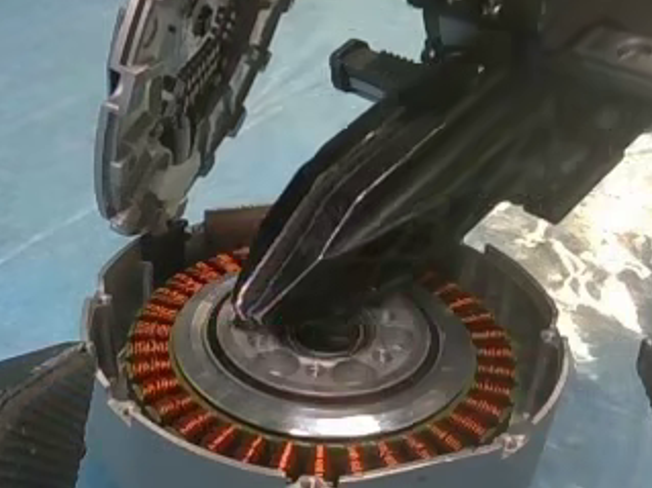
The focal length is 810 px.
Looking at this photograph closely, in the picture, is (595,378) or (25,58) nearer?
(595,378)

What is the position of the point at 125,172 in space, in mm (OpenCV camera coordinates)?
(-35, -12, 140)

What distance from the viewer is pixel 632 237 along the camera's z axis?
0.846ft

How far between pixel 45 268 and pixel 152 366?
0.092 meters

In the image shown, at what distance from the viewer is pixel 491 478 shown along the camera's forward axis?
0.432 feet

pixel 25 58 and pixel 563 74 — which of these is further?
pixel 25 58

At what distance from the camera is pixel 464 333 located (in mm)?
159

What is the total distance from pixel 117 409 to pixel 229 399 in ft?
0.065

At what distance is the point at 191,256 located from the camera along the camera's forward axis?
0.585 feet

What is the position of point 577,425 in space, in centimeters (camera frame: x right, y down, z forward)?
(5.5, 4.0, 17.4)

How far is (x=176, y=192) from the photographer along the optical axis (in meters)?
0.169

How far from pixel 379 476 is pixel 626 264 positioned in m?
0.150

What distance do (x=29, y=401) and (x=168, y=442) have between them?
0.047 m

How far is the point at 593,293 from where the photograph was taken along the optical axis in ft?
0.747

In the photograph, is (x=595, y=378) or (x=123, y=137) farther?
(x=595, y=378)

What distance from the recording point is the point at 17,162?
0.936 feet

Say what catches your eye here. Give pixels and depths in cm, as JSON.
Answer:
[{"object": "round metal plate", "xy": [199, 7], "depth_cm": 14.5}]

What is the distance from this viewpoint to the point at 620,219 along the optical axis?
0.881 ft
